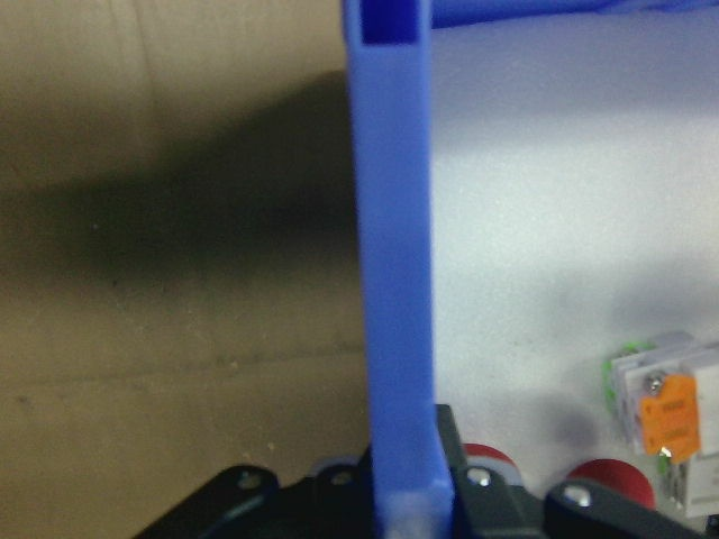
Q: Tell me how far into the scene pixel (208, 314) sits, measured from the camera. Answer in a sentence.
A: The distance from the camera to pixel (208, 314) comes out to 247mm.
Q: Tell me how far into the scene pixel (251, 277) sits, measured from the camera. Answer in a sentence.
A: The distance from the camera to pixel (251, 277) comes out to 244mm.
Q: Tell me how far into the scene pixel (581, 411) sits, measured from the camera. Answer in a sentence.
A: The distance from the camera to pixel (581, 411) comes out to 199mm.
